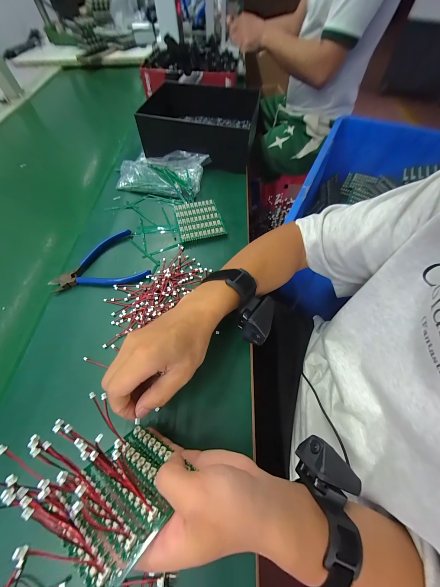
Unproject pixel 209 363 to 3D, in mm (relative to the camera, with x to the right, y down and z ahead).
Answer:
(-14, 95, 290)

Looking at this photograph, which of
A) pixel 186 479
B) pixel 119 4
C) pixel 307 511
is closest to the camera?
pixel 186 479

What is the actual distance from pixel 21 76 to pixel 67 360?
1372 millimetres

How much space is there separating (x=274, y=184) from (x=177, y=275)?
107.6 centimetres

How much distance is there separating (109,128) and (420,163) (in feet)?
4.562

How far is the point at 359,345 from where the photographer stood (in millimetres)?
303

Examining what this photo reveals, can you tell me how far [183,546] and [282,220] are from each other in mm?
706

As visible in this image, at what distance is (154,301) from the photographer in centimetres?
31.4

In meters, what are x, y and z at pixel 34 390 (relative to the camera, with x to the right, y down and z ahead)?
(-0.251, 0.131, 0.289)

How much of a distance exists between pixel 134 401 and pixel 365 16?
1.040 metres

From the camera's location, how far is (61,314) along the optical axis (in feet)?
1.089

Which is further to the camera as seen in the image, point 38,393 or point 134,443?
point 38,393

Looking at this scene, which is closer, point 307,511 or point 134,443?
point 307,511

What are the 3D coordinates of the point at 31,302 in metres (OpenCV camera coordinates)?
(-0.289, 0.014, 0.328)

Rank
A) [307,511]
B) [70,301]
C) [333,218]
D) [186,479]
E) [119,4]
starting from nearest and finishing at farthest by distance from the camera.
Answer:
[186,479], [307,511], [333,218], [70,301], [119,4]

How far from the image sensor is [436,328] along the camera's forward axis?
0.639 ft

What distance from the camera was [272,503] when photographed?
0.163m

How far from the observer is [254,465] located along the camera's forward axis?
0.197m

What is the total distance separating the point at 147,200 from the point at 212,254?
19.7 centimetres

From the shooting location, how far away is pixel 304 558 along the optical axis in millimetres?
159

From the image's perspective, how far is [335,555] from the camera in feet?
0.535

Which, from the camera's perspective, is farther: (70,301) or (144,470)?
(70,301)

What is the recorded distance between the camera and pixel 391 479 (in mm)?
246
